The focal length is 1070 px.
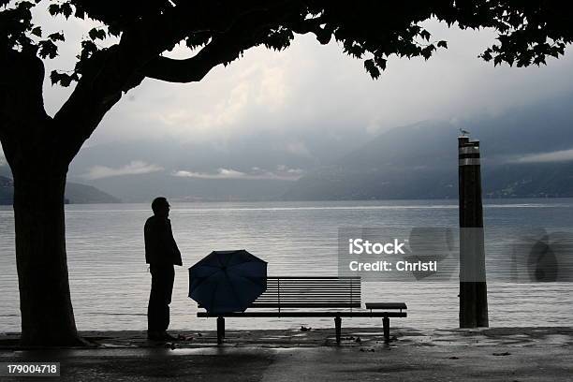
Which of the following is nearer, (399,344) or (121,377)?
(121,377)

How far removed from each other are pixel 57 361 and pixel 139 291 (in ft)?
76.1

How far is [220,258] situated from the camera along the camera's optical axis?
634 inches

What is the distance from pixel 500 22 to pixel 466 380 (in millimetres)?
8273

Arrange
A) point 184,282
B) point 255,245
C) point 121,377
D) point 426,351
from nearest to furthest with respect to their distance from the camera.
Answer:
1. point 121,377
2. point 426,351
3. point 184,282
4. point 255,245

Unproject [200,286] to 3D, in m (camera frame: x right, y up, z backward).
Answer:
(-1.28, -1.44, -15.98)

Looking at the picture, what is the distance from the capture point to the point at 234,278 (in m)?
15.9

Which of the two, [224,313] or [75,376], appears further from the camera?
[224,313]

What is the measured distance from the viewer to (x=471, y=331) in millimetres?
17750

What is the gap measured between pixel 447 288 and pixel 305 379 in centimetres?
2687

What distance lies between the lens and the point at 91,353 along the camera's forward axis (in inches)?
567

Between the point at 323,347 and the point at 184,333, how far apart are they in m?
3.45

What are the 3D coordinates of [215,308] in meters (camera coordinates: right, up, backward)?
(-1.05, -1.74, -15.83)

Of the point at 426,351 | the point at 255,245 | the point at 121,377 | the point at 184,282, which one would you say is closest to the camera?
the point at 121,377

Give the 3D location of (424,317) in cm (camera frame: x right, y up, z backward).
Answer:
(359, -330, -2772)

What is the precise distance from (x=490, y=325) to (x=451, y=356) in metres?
12.3

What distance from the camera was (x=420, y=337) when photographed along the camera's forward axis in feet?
55.6

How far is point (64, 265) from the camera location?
15.7m

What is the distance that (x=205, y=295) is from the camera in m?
15.9

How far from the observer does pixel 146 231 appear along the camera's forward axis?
53.4 ft

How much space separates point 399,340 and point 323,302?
135cm

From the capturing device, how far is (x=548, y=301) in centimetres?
3234

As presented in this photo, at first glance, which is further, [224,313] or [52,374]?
[224,313]
